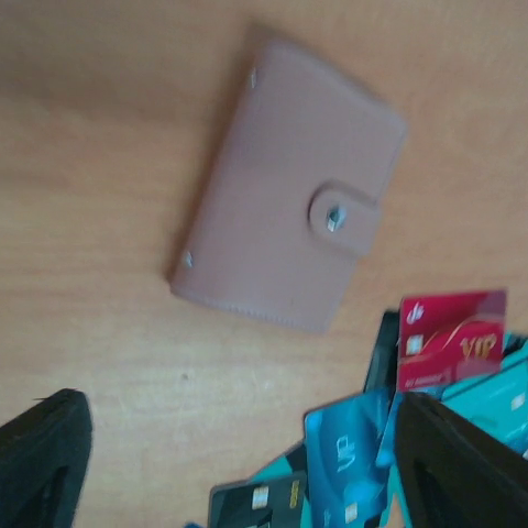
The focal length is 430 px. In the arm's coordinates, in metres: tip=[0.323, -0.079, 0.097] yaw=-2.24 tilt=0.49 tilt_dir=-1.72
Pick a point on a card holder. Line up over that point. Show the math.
Card holder: pixel (288, 217)
Where the gripper would land: (149, 297)
Offset right in the image: about 0.054 m
Offset up in the image: about 0.034 m
Image right, in the arm's axes = (cos(yaw), sin(yaw)) = (cos(-2.24), sin(-2.24)) = (-0.620, -0.784)
Image up, in the arm's axes = (-sin(yaw), cos(yaw)) = (0.784, -0.620)
Move = offset right * image right + offset up * image up = 0.054 * (-0.620, -0.784) + 0.034 * (0.784, -0.620) = (-0.007, -0.063) m
New position = tip + move = (0.323, -0.079) + (-0.007, -0.063) = (0.316, -0.142) m
Length of the move = sqrt((-0.007)^2 + (-0.063)^2) = 0.063 m
Lined up before moving (within 0.02 m)? 0.063 >= 0.02, so no
